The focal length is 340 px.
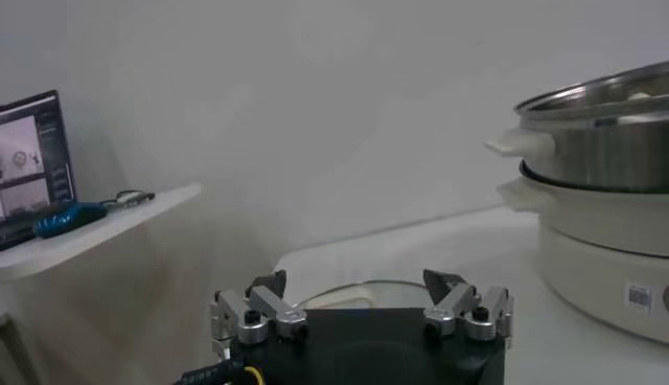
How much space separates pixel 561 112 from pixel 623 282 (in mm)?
157

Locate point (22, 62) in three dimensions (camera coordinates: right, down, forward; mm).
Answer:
(-680, -287, 735)

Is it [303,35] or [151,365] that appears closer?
[303,35]

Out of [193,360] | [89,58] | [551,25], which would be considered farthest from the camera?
[193,360]

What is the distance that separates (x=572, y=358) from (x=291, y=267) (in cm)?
47.7

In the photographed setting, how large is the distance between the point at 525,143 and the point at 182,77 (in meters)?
0.656

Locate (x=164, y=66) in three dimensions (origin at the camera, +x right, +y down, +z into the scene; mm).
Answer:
(-357, -266, 703)

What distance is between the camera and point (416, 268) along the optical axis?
0.551m

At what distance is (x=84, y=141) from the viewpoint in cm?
76.7

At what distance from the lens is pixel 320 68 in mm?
670

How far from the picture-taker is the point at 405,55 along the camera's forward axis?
0.647m

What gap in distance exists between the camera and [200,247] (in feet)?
2.623

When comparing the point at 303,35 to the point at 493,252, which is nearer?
the point at 493,252

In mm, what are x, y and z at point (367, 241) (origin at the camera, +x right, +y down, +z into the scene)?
(61, 93, 707)

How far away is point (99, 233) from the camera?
0.427 metres

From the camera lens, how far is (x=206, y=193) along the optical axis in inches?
30.05

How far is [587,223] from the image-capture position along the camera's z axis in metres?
0.309

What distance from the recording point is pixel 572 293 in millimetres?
354

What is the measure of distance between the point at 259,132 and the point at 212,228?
25.0 cm

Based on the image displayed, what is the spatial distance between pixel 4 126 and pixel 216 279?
538mm

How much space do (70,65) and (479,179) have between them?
0.892 meters

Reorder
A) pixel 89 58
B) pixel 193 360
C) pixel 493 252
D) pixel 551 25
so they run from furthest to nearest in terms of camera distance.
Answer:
pixel 193 360
pixel 89 58
pixel 551 25
pixel 493 252

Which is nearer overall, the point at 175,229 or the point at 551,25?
the point at 551,25
